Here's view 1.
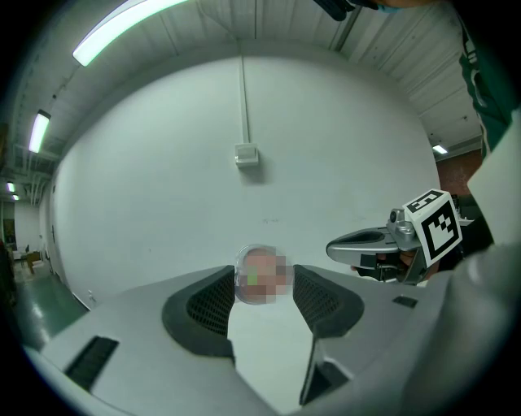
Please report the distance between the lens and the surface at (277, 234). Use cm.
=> ~47.5 centimetres
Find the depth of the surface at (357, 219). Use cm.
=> ~48.7 centimetres
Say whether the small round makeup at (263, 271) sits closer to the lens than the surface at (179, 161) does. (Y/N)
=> Y
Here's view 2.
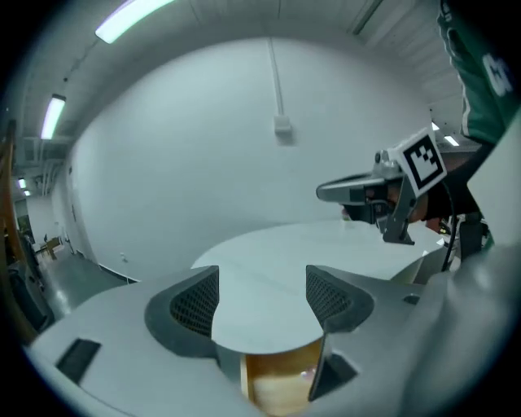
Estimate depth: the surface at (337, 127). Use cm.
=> ~62.6 centimetres
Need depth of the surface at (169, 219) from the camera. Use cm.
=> ~77.3 centimetres
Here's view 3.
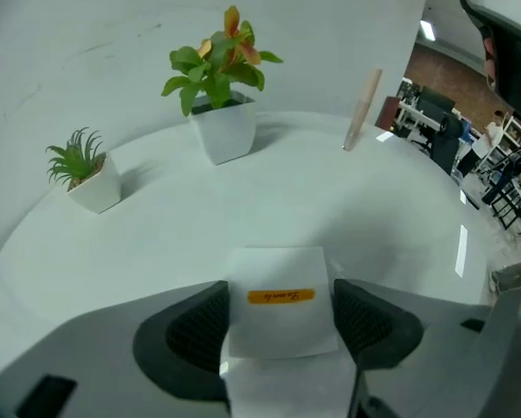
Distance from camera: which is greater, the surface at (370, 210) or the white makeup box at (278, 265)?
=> the surface at (370, 210)
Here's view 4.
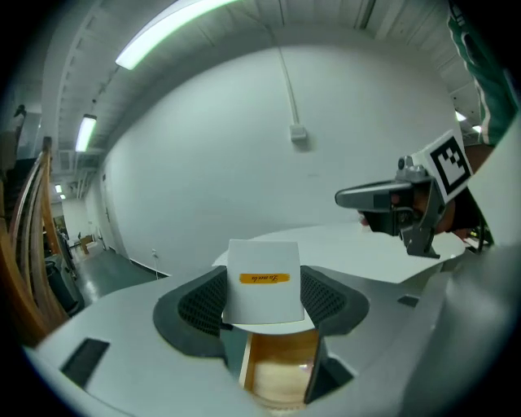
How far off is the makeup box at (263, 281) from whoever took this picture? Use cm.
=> ~8.8 centimetres
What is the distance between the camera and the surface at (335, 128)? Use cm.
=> ~61.2 centimetres
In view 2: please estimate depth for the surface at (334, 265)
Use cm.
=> ~33.3 centimetres
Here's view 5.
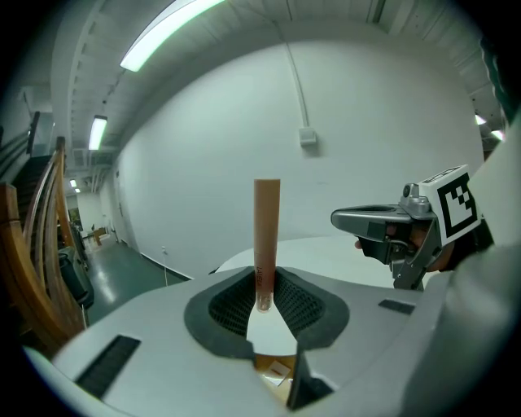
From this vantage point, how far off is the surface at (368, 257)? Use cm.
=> ~42.3 centimetres
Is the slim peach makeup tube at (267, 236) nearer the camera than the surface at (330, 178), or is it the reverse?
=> the slim peach makeup tube at (267, 236)
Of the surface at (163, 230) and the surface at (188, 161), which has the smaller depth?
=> the surface at (188, 161)
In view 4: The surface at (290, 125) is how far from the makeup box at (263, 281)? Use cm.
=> ~83.1 centimetres
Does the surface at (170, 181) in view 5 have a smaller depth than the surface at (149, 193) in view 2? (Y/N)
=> N
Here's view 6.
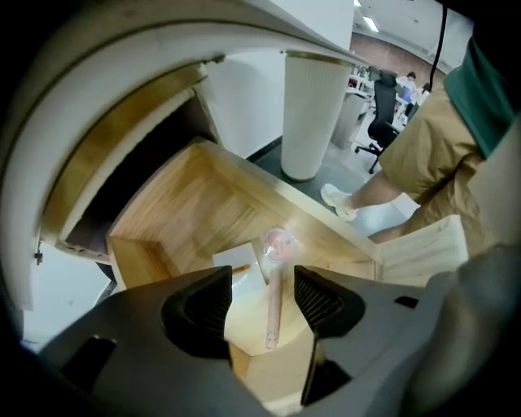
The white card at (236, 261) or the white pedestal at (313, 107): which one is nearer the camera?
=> the white card
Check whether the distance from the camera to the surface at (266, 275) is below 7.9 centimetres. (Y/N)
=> N
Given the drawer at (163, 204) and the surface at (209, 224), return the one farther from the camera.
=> the surface at (209, 224)
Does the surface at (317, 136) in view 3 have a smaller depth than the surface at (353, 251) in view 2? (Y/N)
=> Y
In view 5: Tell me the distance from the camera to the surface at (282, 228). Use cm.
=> ~74.9 centimetres
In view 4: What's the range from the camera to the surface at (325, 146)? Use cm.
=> ~65.0 centimetres
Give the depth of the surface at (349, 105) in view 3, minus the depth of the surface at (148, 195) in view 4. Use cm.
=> -49.4 centimetres
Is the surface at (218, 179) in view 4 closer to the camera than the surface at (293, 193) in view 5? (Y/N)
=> N
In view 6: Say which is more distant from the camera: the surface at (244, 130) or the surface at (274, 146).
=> the surface at (274, 146)
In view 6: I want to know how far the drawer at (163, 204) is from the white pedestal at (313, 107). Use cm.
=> ~58.0 centimetres
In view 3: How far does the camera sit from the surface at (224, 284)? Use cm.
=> ~8.8 centimetres
